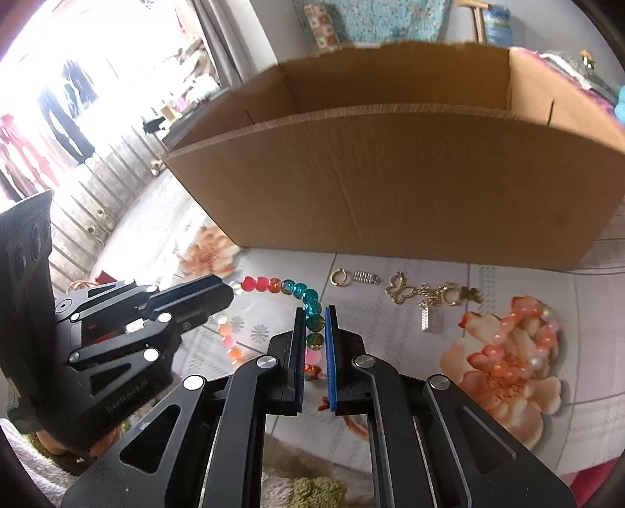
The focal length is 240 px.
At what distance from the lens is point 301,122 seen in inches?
3.87

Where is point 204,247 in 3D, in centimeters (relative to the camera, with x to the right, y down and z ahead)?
(-12.4, -1.1, 23.8)

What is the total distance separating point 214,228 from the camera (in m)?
0.25

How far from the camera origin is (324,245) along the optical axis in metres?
0.18

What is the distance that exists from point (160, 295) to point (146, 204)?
2.02 meters

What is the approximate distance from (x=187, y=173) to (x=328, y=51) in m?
0.24

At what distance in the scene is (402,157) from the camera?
0.10 metres

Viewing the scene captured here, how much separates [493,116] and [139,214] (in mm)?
2145

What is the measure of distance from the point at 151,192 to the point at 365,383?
2.27m

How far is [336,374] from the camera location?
3.04 inches

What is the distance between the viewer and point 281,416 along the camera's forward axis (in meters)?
0.12

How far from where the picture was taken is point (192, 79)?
1.33 meters

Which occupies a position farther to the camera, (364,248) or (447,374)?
(364,248)

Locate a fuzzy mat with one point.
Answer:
[313, 492]

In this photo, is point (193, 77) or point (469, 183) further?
point (193, 77)

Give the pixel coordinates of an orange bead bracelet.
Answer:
(524, 344)

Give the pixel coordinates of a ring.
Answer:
(339, 278)

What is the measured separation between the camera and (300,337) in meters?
0.10

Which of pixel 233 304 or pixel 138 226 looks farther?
pixel 138 226

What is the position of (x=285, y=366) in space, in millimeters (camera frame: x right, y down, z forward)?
(-13, 41, 82)

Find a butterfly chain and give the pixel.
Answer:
[430,295]
